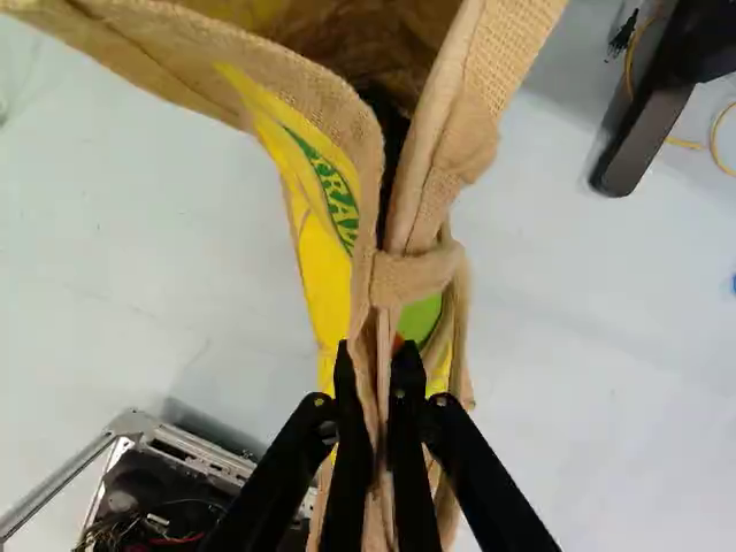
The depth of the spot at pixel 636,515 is 685 mm.
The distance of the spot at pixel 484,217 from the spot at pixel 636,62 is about 361 mm.
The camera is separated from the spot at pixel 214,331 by 518 mm.
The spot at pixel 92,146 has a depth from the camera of 437 mm.
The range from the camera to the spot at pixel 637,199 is 501 mm.
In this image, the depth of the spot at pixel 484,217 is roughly 496 mm.
